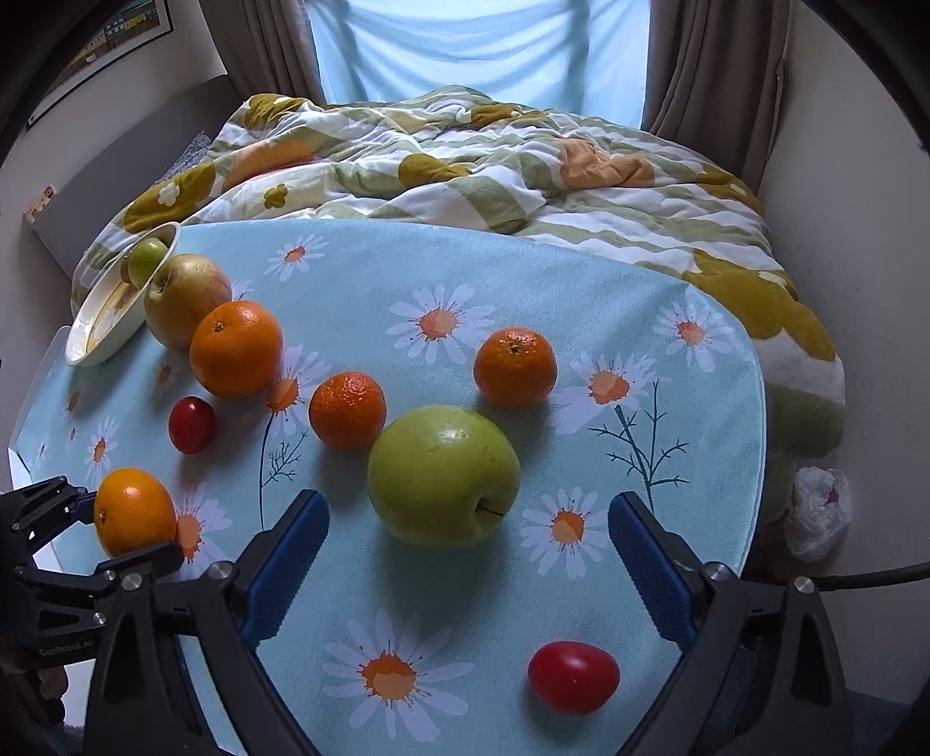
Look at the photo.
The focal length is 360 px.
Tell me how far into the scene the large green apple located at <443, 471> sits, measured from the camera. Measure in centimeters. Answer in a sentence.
The z-distance from the camera to the large green apple located at <443, 471> is 10.7 centimeters.

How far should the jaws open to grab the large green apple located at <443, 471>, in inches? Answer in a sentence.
The large green apple located at <443, 471> is roughly 2.1 inches across.

